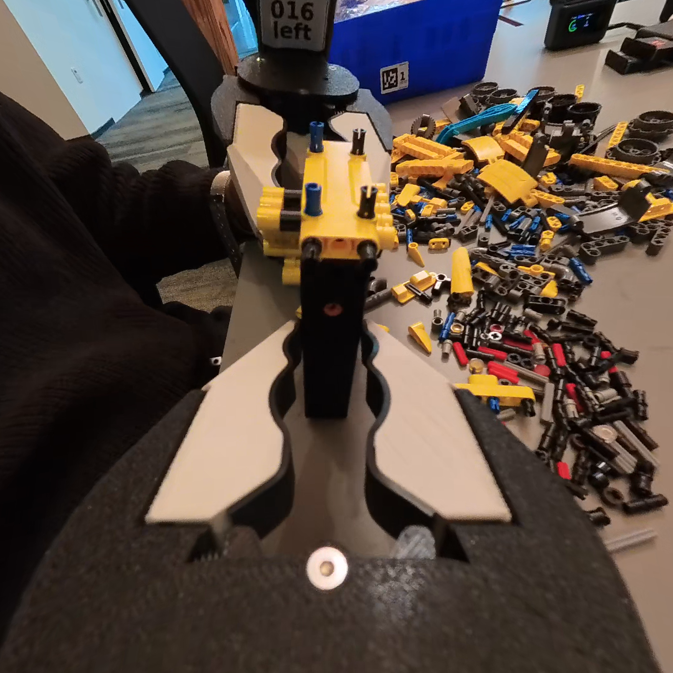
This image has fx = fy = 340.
How far from the camera would you say point x=10, y=279 is (centimetres)? Answer: Measured from the camera, point x=10, y=279 is 20.9 cm away.
How far back from the lens is point x=315, y=36 (centimetres)? Answer: In camera coordinates, point x=315, y=36 has a depth of 21.9 cm.
does point x=80, y=114 sit further than 220 cm away from the lens
True or false? Answer: true
distance point x=166, y=391 and point x=101, y=372
Measure in centimetres. Answer: The real-world distance between point x=166, y=391 and point x=101, y=372 is approximately 4.7 cm.
